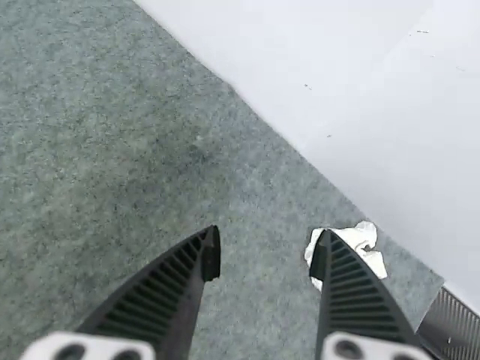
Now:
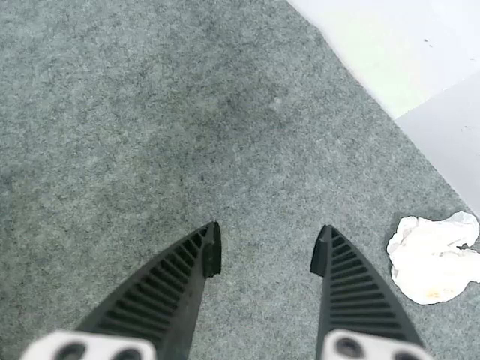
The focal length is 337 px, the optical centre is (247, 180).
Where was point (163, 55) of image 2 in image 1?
[98, 106]
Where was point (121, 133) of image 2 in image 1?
[59, 170]
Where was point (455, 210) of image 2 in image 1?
[358, 221]
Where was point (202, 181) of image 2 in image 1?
[135, 208]
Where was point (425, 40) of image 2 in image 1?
[305, 85]
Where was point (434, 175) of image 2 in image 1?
[337, 194]
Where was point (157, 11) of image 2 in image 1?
[93, 73]
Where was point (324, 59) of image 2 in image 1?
[237, 107]
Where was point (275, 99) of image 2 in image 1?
[198, 138]
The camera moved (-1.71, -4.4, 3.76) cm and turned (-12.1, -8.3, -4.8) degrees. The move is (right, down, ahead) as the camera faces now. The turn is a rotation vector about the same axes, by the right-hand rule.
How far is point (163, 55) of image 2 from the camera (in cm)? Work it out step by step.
In image 1: (98, 106)
Lens distortion: small
With the camera's turn undone = (98, 106) rotated by (12.1, 8.3, 4.8) degrees = (154, 22)
Parallax in y = 22 - 55 = -33 px
Pixels from centre = 22 - 180 = -158 px
Depth = (focal length × move down - pixels from centre × move ahead) / parallax = (337 × (-4.4) - (-158) × 3.76) / (-33) = (-1482.8 - (-594.08)) / (-33) = -888.72 / (-33) = 26.9 cm
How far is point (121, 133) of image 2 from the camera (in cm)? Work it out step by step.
In image 1: (59, 170)
Lens distortion: small
With the camera's turn undone = (59, 170) rotated by (12.1, 8.3, 4.8) degrees = (118, 87)
Parallax in y = 87 - 133 = -46 px
Pixels from centre = 87 - 180 = -93 px
Depth = (focal length × move down - pixels from centre × move ahead) / parallax = (337 × (-4.4) - (-93) × 3.76) / (-46) = (-1482.8 - (-349.68)) / (-46) = -1133.12 / (-46) = 24.6 cm
